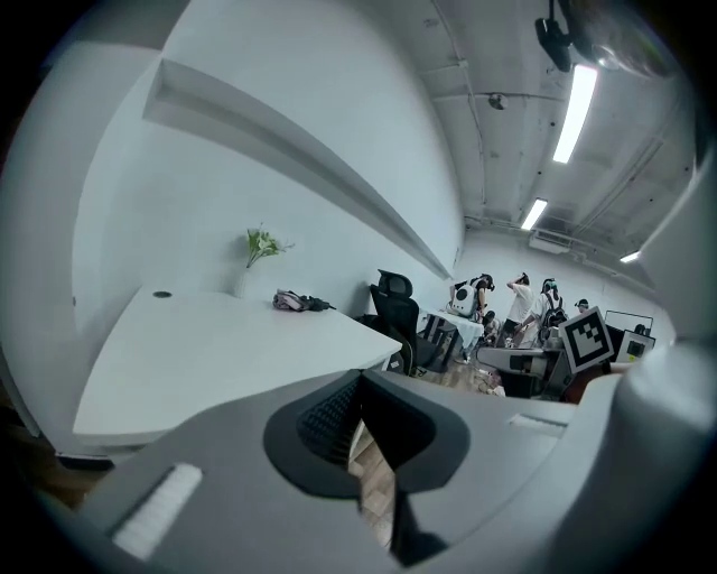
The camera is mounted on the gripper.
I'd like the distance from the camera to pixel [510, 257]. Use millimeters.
Approx. 3522mm

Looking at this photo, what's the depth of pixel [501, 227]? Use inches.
Approx. 137.6in

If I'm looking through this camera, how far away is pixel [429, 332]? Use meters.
Approx. 2.537m

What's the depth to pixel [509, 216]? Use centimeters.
Approx. 314.2cm

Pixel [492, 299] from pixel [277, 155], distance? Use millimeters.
Approx. 4952mm

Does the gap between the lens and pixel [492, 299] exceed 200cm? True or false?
True

